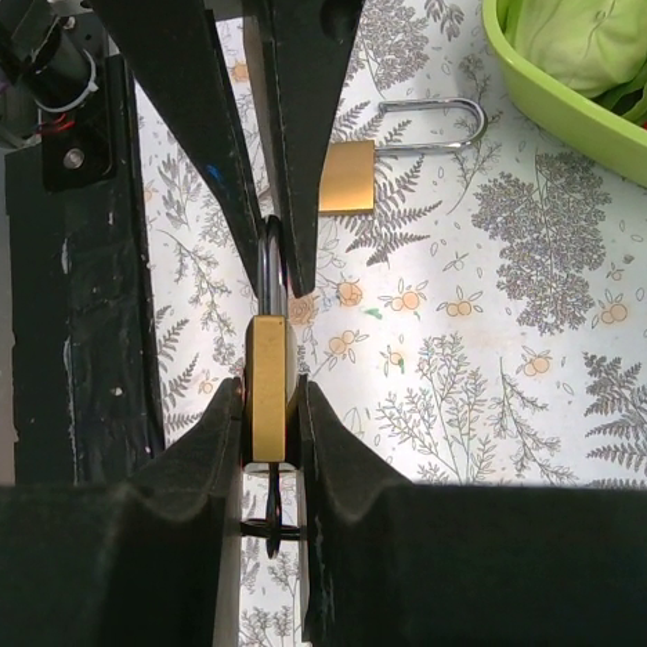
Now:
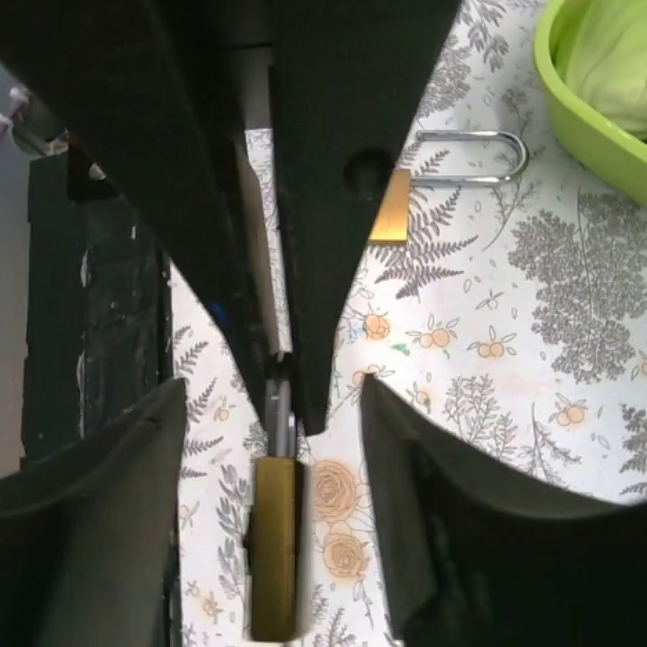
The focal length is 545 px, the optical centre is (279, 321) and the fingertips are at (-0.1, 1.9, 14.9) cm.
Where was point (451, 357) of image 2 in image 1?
[421, 318]
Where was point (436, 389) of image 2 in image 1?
[408, 349]
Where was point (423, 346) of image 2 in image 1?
[395, 309]
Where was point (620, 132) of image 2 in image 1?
[567, 90]
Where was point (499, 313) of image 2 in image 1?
[465, 273]
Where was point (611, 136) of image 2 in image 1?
[560, 95]
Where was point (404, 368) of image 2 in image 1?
[377, 331]
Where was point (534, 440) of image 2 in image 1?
[503, 391]
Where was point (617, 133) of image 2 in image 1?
[565, 92]
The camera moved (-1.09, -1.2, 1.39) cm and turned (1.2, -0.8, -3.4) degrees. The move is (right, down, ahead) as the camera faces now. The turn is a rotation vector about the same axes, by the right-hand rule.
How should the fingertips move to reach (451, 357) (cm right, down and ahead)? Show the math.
In image 1: (421, 318)
Lens distortion: small
Without the rotation = (421, 318) rotated by (-1.2, 0.8, 3.4) degrees = (429, 338)
Parallax in x = 429 - 451 = -22 px
Pixels from centre = 429 - 279 = 150 px
Depth = (focal length × move right - pixels from centre × move ahead) / parallax = (545 × (-1.09) - 150 × 1.39) / (-22) = (-594.05 - 208.5) / (-22) = -802.55 / (-22) = 36.5 cm
Right of the camera = (x - centre x) × depth / focal length = (451 - 279) × 36.5 / 545 = 11.5 cm
Down from the camera = (y - centre y) × depth / focal length = (357 - 321) × 36.5 / 545 = 2.4 cm
Offset = (right, down, depth) - fingertips = (11.5, 2.4, 36.5) - (-0.1, 1.9, 14.9) = (11.6, 0.5, 21.6) cm
Between the fingers? no
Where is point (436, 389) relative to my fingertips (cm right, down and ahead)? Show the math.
In image 1: (408, 349)
Lens distortion: small
Without the rotation = (408, 349) rotated by (-1.2, 0.8, 3.4) degrees = (414, 368)
Parallax in x = 414 - 436 = -22 px
Pixels from centre = 414 - 279 = 135 px
Depth = (focal length × move right - pixels from centre × move ahead) / parallax = (545 × (-1.09) - 135 × 1.39) / (-22) = (-594.05 - 187.65) / (-22) = -781.7 / (-22) = 35.5 cm
Right of the camera = (x - centre x) × depth / focal length = (436 - 279) × 35.5 / 545 = 10.2 cm
Down from the camera = (y - centre y) × depth / focal length = (389 - 321) × 35.5 / 545 = 4.4 cm
Offset = (right, down, depth) - fingertips = (10.2, 4.4, 35.5) - (-0.1, 1.9, 14.9) = (10.3, 2.5, 20.6) cm
Between the fingers? no
